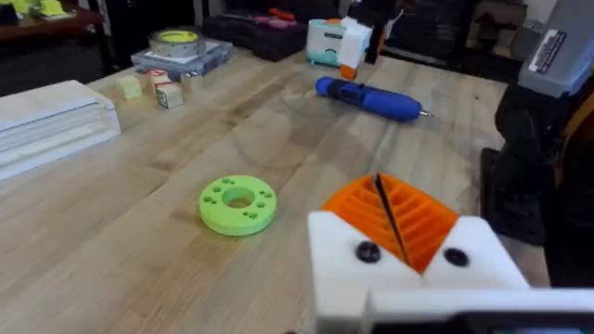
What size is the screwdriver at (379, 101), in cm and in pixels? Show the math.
True size ≈ 23.7 cm
Opposite edges: (315, 84), (434, 116)
Size in pixels = √((434 - 315)² + (116 - 84)²) = 123 px
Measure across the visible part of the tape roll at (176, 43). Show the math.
True size ≈ 10.5 cm
Opposite edges: (149, 43), (203, 43)
Size in pixels = 203 - 149 = 54 px
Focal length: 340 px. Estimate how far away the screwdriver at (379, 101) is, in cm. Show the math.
Distance from the camera = focal length × true size / size in pixels = 340 × 23.7 / 123 = 65.5 cm
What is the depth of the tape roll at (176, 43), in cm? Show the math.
Distance from the camera = focal length × true size / size in pixels = 340 × 10.5 / 54 = 66.1 cm
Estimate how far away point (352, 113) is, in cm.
63.4
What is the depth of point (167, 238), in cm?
35.7
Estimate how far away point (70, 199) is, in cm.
39.0
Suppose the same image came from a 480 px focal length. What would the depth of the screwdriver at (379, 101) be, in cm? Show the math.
Distance from the camera = focal length × true size / size in pixels = 480 × 23.7 / 123 = 92.5 cm
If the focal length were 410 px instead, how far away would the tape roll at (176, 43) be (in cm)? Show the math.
Distance from the camera = focal length × true size / size in pixels = 410 × 10.5 / 54 = 79.7 cm
